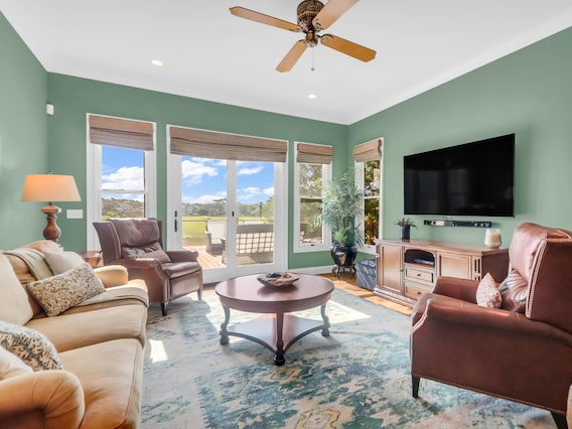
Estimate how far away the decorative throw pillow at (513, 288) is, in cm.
186.2
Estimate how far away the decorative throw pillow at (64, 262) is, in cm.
231.2
